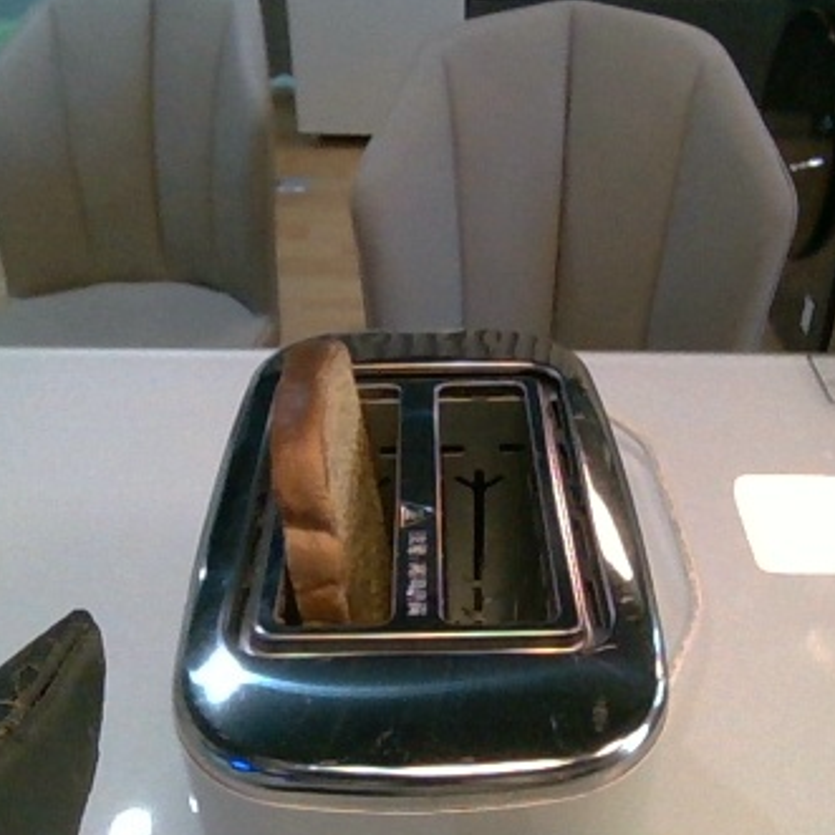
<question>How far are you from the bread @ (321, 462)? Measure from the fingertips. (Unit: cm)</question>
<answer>My estimate: 24 cm.</answer>
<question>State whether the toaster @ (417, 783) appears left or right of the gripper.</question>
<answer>It's left for the toaster @ (417, 783).</answer>
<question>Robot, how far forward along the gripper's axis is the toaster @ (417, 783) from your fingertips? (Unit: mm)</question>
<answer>Approximately 111 mm.</answer>
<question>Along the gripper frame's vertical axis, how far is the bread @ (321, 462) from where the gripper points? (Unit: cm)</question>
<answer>Shift 11 cm down.</answer>
